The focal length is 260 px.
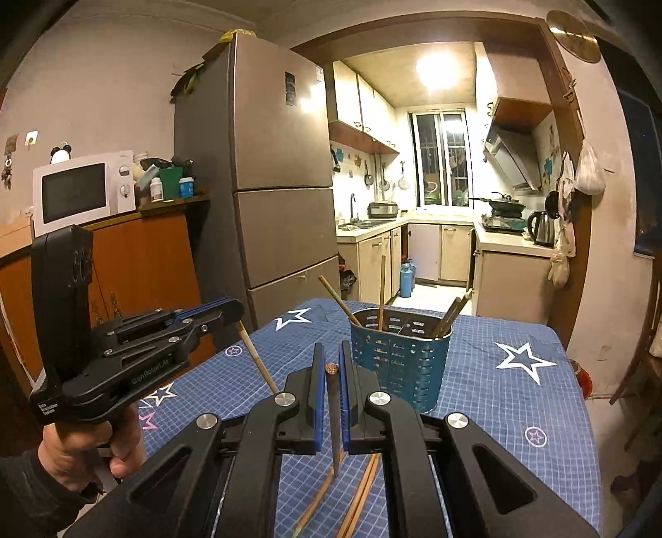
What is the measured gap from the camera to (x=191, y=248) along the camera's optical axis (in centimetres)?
108.3

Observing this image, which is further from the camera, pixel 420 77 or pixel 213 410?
pixel 420 77

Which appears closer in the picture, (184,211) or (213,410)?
(213,410)

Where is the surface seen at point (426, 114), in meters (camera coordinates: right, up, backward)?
(1.284, 2.231, -2.676)

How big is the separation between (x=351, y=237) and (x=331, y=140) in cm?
126.2

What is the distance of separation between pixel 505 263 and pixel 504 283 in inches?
4.77

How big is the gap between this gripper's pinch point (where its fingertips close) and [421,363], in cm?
23.0

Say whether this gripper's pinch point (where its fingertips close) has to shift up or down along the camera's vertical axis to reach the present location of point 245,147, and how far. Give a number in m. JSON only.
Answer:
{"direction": "up", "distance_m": 0.497}

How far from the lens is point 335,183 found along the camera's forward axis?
2384mm

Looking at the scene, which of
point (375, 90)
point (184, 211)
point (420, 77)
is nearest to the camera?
point (184, 211)

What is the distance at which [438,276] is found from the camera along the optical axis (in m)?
2.827

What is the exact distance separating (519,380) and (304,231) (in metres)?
0.939

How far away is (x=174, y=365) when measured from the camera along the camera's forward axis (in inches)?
4.72

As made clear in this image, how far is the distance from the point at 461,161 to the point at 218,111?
10.064ft

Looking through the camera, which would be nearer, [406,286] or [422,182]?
[406,286]

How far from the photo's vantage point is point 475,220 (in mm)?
2394

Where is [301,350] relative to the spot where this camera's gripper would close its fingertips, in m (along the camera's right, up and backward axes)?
(-0.064, -0.116, -0.420)

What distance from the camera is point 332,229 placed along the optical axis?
4.057 ft

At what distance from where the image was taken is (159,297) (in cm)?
80.0

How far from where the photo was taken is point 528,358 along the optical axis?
1.308 ft

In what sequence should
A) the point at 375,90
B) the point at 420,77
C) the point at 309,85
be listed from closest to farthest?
the point at 309,85 → the point at 420,77 → the point at 375,90

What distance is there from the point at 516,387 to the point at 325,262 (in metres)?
0.993

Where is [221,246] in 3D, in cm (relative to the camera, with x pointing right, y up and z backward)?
(-42.1, 13.9, -91.8)

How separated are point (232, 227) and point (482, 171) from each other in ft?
10.037

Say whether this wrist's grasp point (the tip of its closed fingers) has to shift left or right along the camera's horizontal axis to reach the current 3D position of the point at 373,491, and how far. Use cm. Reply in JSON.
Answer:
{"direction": "right", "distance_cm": 5.0}

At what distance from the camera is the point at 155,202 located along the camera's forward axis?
2.324ft

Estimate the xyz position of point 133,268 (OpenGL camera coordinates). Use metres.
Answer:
(-0.689, 0.046, -0.698)
